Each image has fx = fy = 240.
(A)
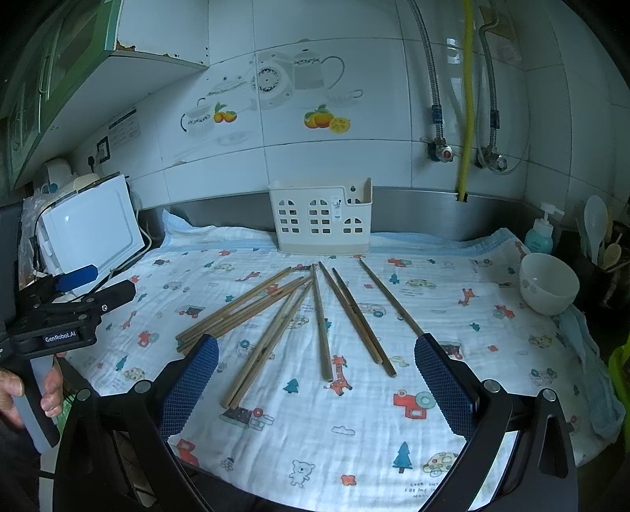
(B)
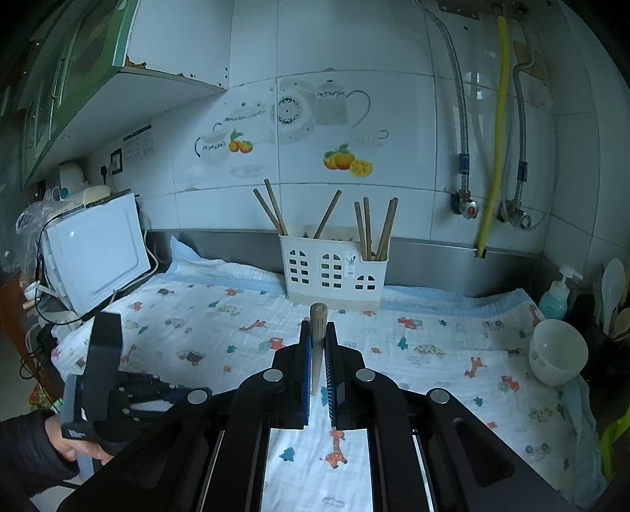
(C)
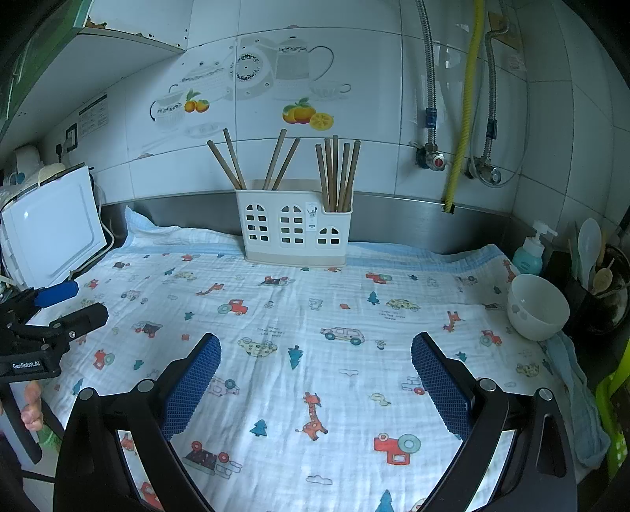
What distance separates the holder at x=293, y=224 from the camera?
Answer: 39.4 centimetres.
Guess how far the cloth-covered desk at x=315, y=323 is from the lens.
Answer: 31.9 centimetres.
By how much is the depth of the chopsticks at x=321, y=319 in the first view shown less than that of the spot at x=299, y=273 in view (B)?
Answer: 12.9 centimetres.
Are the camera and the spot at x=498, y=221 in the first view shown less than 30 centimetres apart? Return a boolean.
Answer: False
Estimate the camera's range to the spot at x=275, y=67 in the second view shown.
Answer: 39.0 centimetres.
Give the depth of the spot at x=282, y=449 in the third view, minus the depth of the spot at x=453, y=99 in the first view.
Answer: -19.1 centimetres.
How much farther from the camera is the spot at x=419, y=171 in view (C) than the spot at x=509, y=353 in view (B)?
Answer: 14.4 centimetres.
